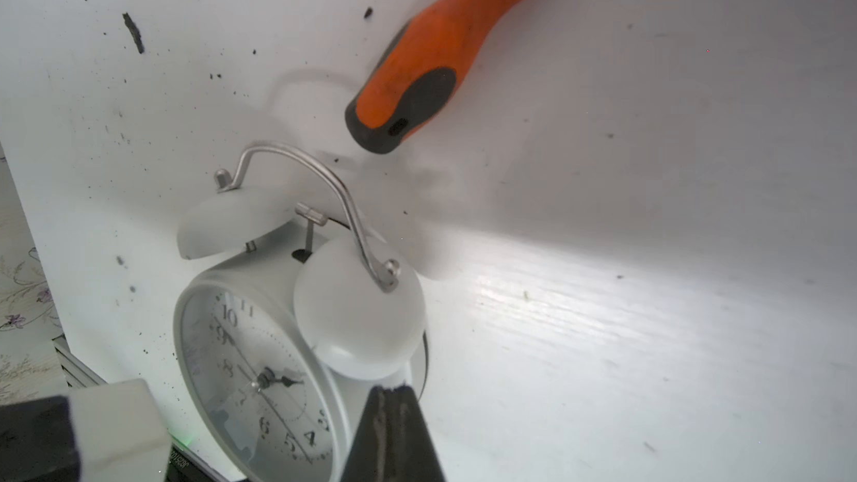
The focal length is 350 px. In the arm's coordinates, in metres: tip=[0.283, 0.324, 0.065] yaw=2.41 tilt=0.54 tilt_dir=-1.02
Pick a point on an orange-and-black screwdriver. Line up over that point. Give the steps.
Orange-and-black screwdriver: at (431, 52)
Spot straight below the gripper: (458, 297)
Error right in the image ≈ -0.006 m
Error up in the image ≈ 0.086 m
Image right, in the arm's axes = (cos(yaw), sin(yaw)) = (cos(2.41), sin(2.41)) = (-0.744, 0.668)
Image up, in the arm's axes = (-sin(yaw), cos(yaw)) = (-0.668, -0.744)
Move = error right × image right + error up × image up = -0.006 × (-0.744, 0.668) + 0.086 × (-0.668, -0.744) = (-0.053, -0.068) m
Goal = tip + move = (0.283, 0.324) + (-0.053, -0.068) = (0.230, 0.256) m
Distance to move = √((-0.053)² + (-0.068)²) = 0.086 m
Already lined up (within 0.02 m)? 0.086 ≥ 0.02, so no
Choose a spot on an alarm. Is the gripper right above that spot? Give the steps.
Alarm: at (301, 321)
Spot straight below the gripper: (458, 297)
Error right in the image ≈ -0.038 m
Error up in the image ≈ 0.006 m, after correcting for the viewing angle (in raw pixels, the point is below the landing spot)
Image right, in the arm's axes = (cos(yaw), sin(yaw)) = (cos(2.41), sin(2.41)) = (-0.744, 0.668)
Image up, in the arm's axes = (-sin(yaw), cos(yaw)) = (-0.668, -0.744)
Move = error right × image right + error up × image up = -0.038 × (-0.744, 0.668) + 0.006 × (-0.668, -0.744) = (0.024, -0.030) m
Goal = tip + move = (0.283, 0.324) + (0.024, -0.030) = (0.307, 0.294) m
Distance to move = √(0.024² + (-0.030)²) = 0.038 m
Lined up (within 0.02 m)? 0.038 ≥ 0.02, so no
